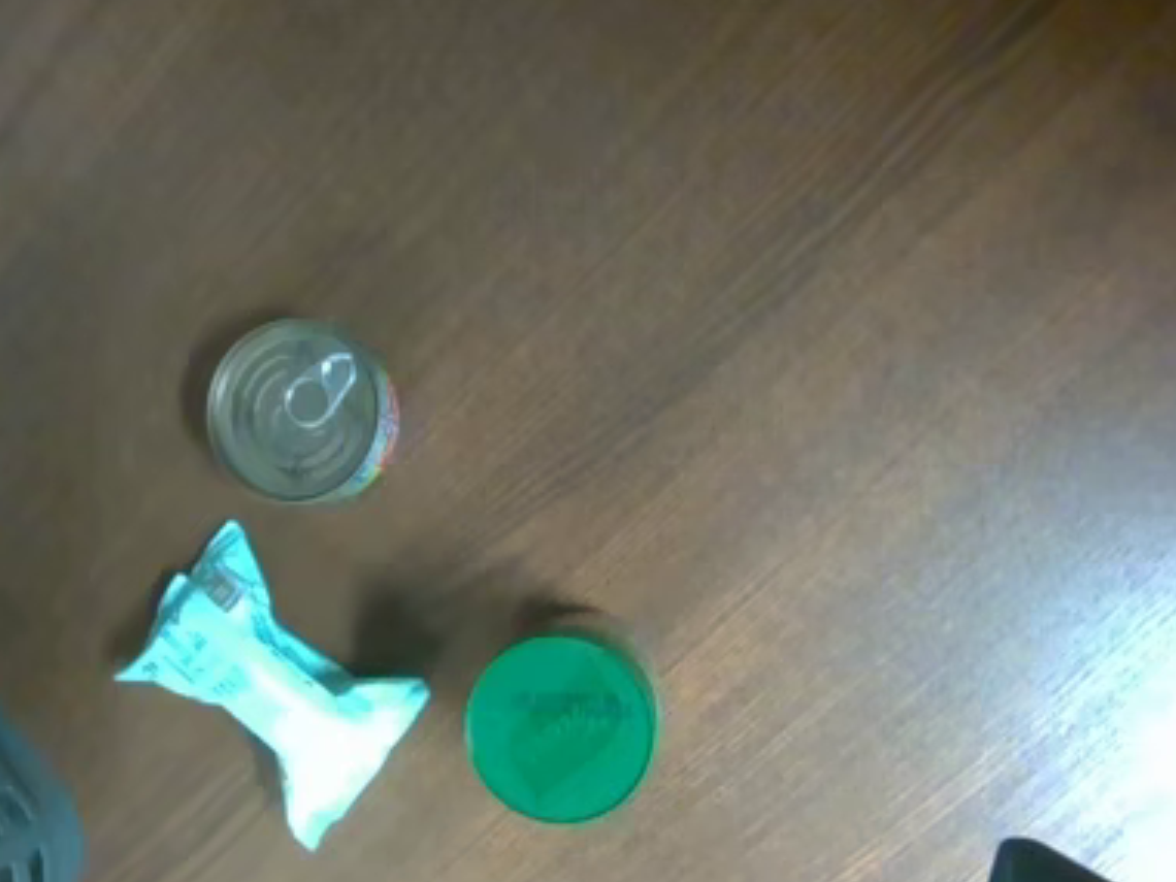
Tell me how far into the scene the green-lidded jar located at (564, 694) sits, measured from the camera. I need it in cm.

Depth: 34.6cm.

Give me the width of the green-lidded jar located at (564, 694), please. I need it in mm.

Somewhere near 65mm.

